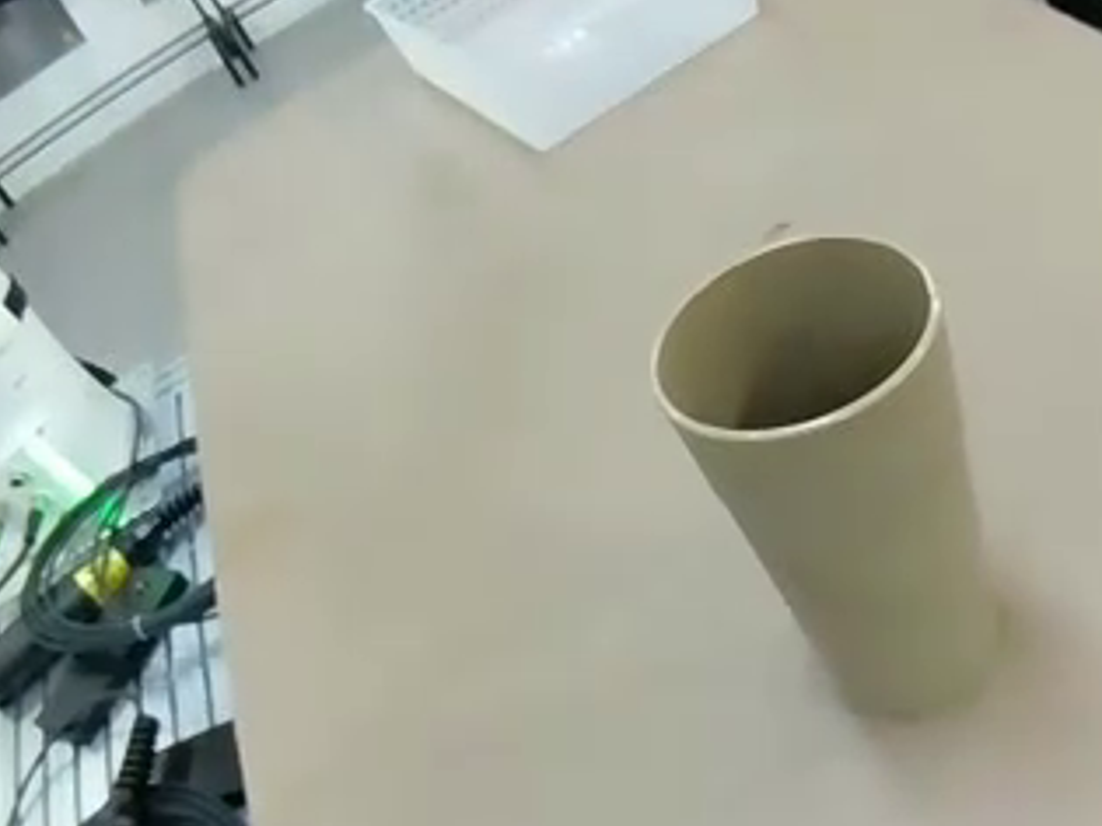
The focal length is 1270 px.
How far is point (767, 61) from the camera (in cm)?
79.5
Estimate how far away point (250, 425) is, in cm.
74.0
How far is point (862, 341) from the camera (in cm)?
39.9
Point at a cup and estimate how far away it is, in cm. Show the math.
Location: (834, 474)
Opposite edges: (722, 503), (966, 458)
Size in pixels = √((966 − 722)² + (503 − 458)²) = 248 px
Actual size ≈ 7.2 cm
Depth = focal length × actual size / size in pixels = 1270 × 7.2 / 248 = 36.9 cm
